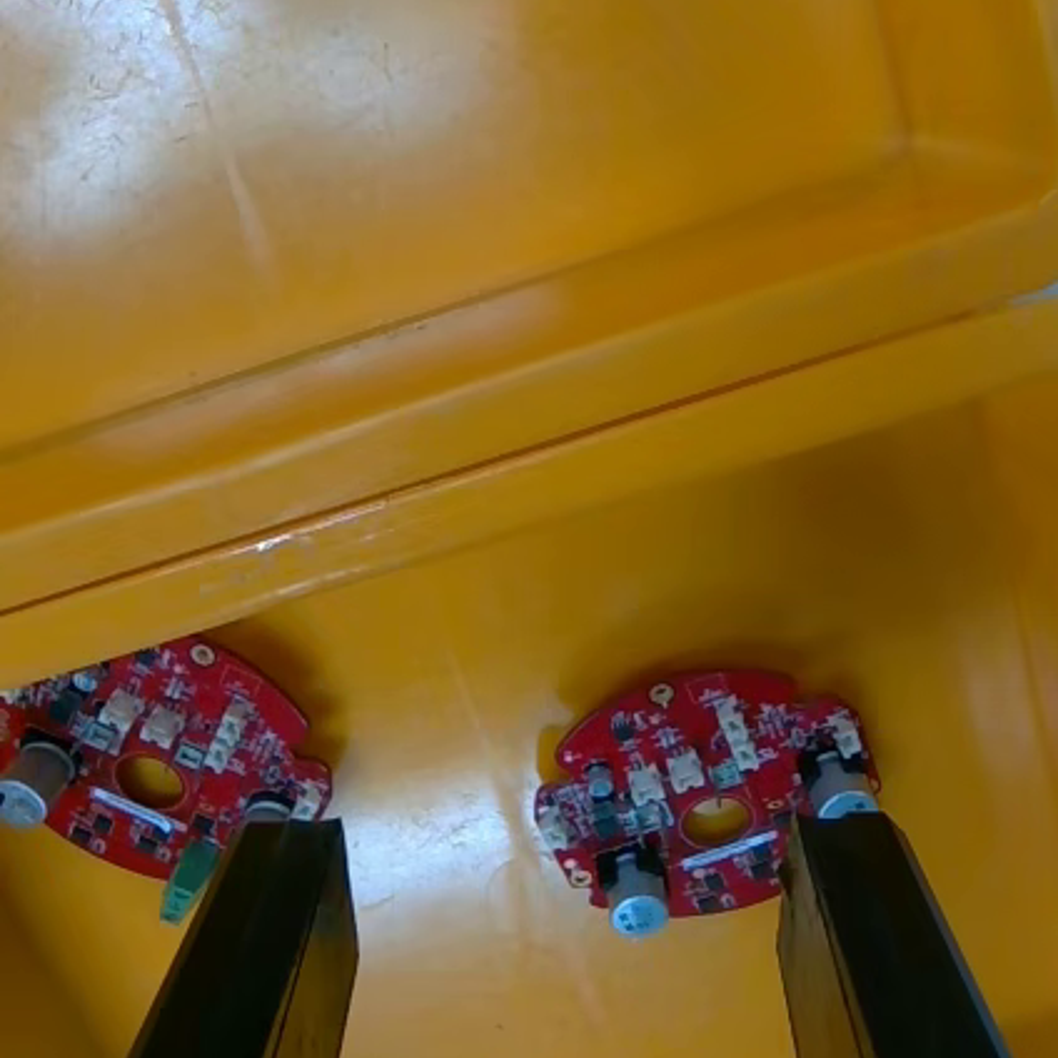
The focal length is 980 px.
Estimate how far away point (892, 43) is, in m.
0.218
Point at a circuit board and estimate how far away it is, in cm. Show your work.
Position in the image: (702, 794)
Edge pixels: (541, 839), (868, 745)
Span in pixels = sqrt((868 - 541)**2 + (839 - 745)**2) = 340 px
Physical span ~ 9.0 cm
Depth = focal length * physical span / span in pixels = 980 * 9.0 / 340 = 25.9 cm
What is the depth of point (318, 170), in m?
0.229
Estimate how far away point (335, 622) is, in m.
0.261
